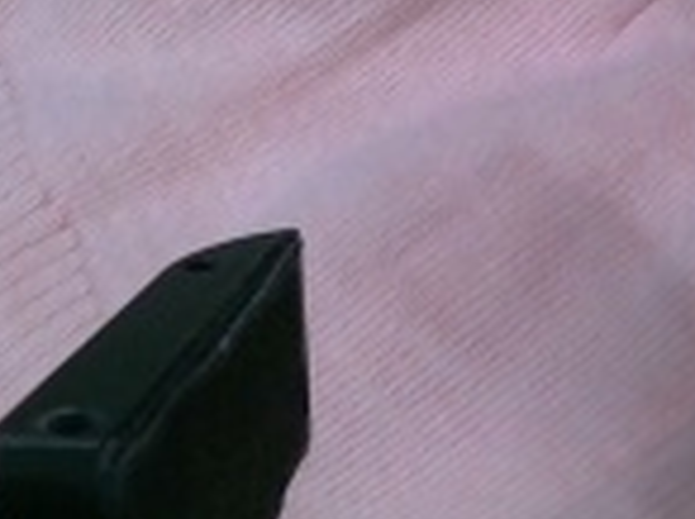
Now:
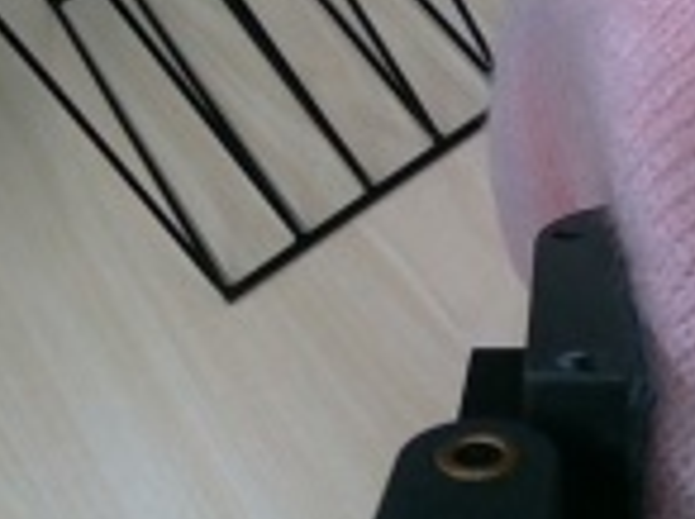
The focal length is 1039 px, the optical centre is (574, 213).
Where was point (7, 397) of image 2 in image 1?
out of view
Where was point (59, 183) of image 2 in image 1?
out of view
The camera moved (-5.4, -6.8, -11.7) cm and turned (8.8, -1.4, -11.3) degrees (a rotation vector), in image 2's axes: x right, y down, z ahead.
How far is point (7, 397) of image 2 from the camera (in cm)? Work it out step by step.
Match in image 1: out of view, so can't triangulate
Depth: about 36.7 cm
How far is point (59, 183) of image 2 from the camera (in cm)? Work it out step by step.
Match in image 1: out of view, so can't triangulate
Depth: about 41.0 cm
